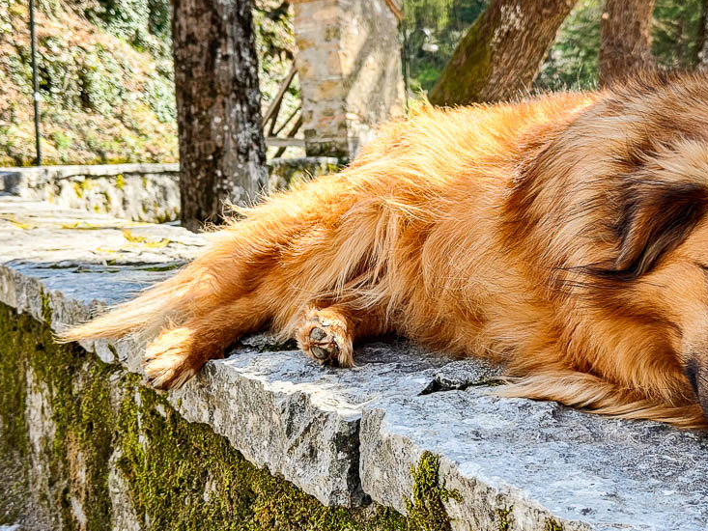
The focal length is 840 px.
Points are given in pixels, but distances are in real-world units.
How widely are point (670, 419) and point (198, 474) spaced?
1522 mm

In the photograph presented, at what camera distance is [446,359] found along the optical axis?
2.63 meters

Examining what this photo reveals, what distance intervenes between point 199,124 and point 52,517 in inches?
122

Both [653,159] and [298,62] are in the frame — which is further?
[298,62]

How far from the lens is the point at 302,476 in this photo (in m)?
2.07

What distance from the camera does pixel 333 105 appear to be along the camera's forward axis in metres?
13.9

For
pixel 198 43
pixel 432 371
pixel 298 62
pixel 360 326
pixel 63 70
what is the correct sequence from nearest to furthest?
pixel 432 371 → pixel 360 326 → pixel 198 43 → pixel 298 62 → pixel 63 70

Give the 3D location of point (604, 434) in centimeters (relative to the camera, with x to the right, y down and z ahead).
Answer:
(58, 39, 191)

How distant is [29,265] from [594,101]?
2.95m

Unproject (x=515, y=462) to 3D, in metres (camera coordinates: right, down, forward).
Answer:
(0.32, 0.40, 1.66)

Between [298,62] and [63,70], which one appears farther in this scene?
[63,70]

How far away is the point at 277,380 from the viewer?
7.65 ft

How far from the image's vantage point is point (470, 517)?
5.25ft

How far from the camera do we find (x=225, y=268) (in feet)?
10.5

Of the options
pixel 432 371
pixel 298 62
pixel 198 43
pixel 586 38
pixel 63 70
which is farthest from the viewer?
pixel 586 38

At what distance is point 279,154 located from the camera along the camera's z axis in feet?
45.4

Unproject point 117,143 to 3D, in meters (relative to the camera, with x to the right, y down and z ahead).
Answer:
(-5.17, -2.65, 18.97)

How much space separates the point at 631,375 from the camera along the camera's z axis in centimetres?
217

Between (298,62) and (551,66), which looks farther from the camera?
(551,66)

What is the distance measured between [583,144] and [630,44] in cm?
617

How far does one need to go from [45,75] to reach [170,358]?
57.7ft

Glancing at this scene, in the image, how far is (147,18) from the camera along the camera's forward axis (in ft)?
75.0

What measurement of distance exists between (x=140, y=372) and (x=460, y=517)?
1.57 meters
